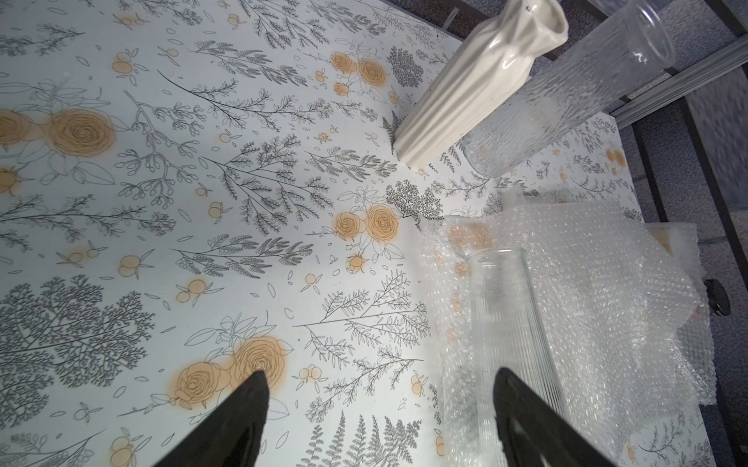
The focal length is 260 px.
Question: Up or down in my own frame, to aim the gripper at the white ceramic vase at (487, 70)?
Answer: up

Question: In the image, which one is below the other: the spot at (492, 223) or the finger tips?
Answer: the finger tips

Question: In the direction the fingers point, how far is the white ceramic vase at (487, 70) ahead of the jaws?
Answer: 174 mm

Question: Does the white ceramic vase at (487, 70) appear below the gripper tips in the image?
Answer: no

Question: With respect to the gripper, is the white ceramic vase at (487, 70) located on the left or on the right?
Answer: right

